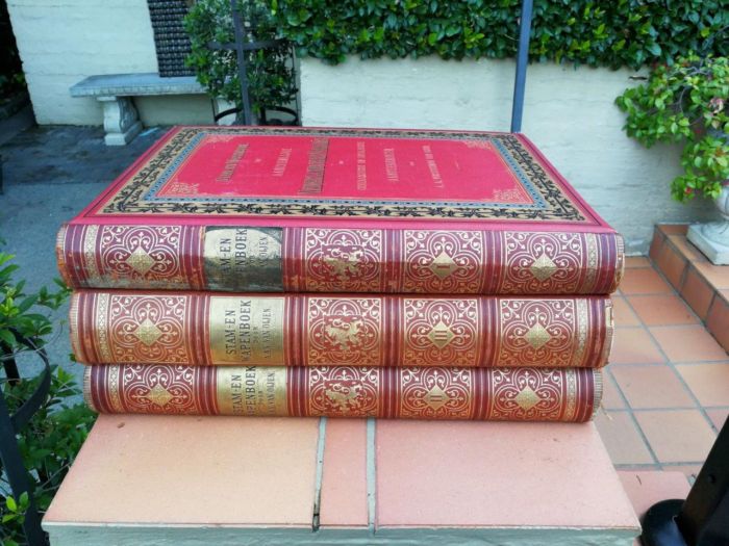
(1) In the actual world, the bottom book located at (350, 393) is how far from the top book located at (341, 218)?
A) 122 millimeters
B) 323 millimeters
C) 199 millimeters
D) 75 millimeters
Solution: A
(2) How long would the bottom book located at (350, 393) be if I held it up to a ruler?
A) 996 millimeters
B) 359 millimeters
C) 598 millimeters
D) 1659 millimeters
Solution: B
(3) Please estimate the real-world length of the middle book located at (341, 328), taking its longest visible dimension.
A) 96 millimeters
B) 361 millimeters
C) 232 millimeters
D) 149 millimeters
Solution: B
(4) Roughly how long would you say the top book located at (341, 218) is?
A) 364 millimeters
B) 226 millimeters
C) 140 millimeters
Solution: A
(5) Sanity check: how long is the stack of books located at (341, 277) really?
A) 706 millimeters
B) 1342 millimeters
C) 372 millimeters
Solution: C
